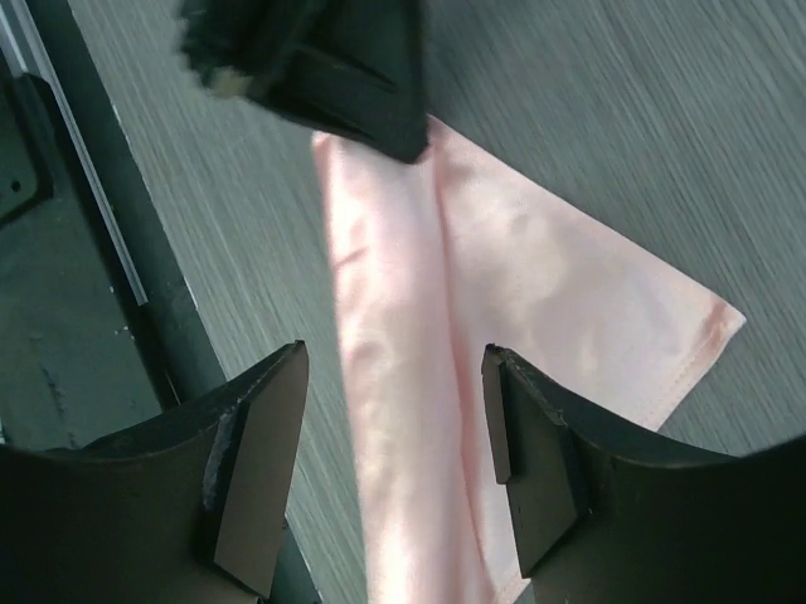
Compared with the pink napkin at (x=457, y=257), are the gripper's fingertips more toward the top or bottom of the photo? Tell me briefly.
The gripper's fingertips are nearer the bottom of the photo than the pink napkin at (x=457, y=257).

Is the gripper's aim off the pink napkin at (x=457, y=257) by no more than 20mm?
No

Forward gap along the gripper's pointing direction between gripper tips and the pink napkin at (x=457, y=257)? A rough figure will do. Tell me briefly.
Roughly 71mm.

